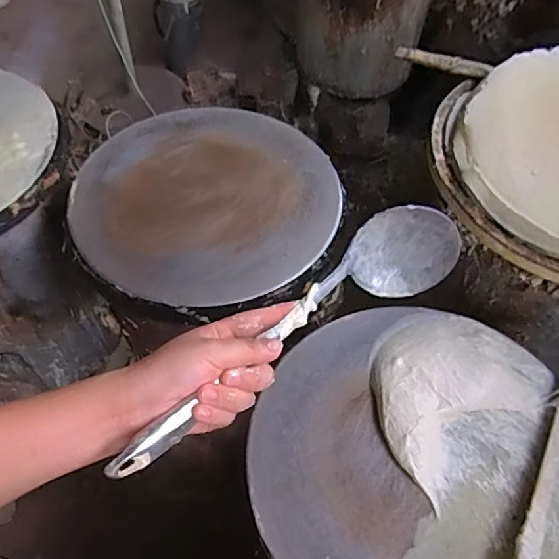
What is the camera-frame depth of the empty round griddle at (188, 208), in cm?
72.4
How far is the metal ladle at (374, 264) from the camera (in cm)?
40.2
